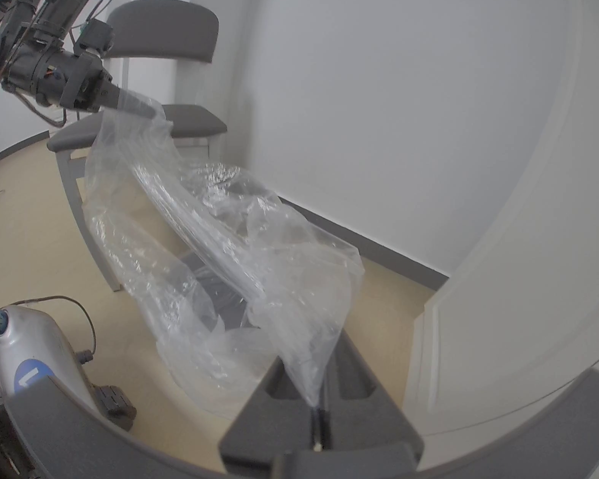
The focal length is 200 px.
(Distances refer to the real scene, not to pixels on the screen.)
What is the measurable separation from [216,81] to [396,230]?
0.946 metres

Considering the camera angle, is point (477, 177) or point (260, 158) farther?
point (260, 158)

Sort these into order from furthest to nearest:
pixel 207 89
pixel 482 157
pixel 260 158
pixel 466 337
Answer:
pixel 260 158
pixel 207 89
pixel 482 157
pixel 466 337

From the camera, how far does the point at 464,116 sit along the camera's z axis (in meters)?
0.397

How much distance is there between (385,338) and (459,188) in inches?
21.25

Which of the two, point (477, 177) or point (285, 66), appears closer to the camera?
point (477, 177)

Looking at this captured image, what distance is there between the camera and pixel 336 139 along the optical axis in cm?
63.5

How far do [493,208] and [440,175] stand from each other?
22.7 cm

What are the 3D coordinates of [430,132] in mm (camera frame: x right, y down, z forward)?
(404, -325, 475)

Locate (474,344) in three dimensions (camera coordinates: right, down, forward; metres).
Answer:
(0.317, 0.206, 0.261)

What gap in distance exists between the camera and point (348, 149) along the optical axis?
633 mm

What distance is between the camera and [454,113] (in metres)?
0.409

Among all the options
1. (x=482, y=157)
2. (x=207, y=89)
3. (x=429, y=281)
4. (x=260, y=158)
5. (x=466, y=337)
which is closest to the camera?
(x=466, y=337)

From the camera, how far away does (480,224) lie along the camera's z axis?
520mm

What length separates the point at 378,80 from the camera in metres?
0.468

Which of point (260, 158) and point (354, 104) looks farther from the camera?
point (260, 158)

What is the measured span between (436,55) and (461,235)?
0.611m

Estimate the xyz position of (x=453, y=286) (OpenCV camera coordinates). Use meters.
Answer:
(0.405, 0.135, 0.428)

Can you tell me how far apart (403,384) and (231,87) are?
125.9 centimetres

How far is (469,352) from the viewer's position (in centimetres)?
26.2

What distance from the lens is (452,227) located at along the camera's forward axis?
1.900 feet

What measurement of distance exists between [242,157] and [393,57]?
740 mm

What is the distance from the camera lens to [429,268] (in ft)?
2.270
